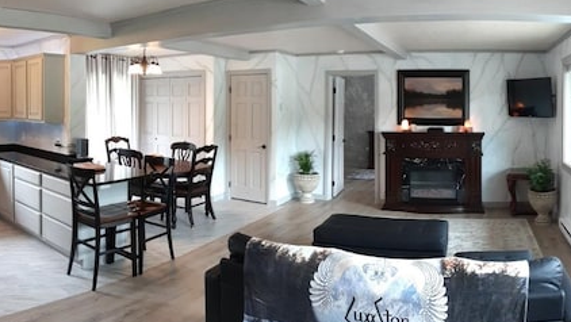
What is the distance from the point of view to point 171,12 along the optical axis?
16.9ft

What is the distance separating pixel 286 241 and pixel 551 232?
316 centimetres

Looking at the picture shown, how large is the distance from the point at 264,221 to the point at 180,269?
7.78 feet

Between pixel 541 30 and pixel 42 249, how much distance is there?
564 centimetres

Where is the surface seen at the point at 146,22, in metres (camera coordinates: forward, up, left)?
(5.46, 1.33, 1.33)

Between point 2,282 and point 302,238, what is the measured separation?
10.2 feet

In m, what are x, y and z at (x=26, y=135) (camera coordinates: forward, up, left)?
(7.69, 0.34, 3.56)

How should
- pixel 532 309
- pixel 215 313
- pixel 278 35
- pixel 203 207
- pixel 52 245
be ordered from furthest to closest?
pixel 203 207
pixel 278 35
pixel 52 245
pixel 215 313
pixel 532 309

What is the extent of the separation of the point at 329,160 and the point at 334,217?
13.4 ft

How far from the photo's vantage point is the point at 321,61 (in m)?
8.89

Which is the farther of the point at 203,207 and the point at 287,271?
the point at 203,207

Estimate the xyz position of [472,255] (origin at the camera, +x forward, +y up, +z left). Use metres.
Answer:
(3.07, -0.50, -0.99)

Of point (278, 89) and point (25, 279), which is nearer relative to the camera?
point (25, 279)

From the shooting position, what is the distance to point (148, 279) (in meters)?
4.78

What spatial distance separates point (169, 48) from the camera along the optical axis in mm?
6365

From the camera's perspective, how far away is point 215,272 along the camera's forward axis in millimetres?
3124

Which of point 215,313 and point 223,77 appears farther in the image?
point 223,77

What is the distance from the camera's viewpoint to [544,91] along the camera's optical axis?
7622 mm

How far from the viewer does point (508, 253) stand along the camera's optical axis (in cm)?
309

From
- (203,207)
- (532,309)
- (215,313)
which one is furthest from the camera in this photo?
(203,207)

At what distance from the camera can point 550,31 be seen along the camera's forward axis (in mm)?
6282

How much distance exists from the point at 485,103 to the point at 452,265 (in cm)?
625

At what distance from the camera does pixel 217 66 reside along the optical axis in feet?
28.2
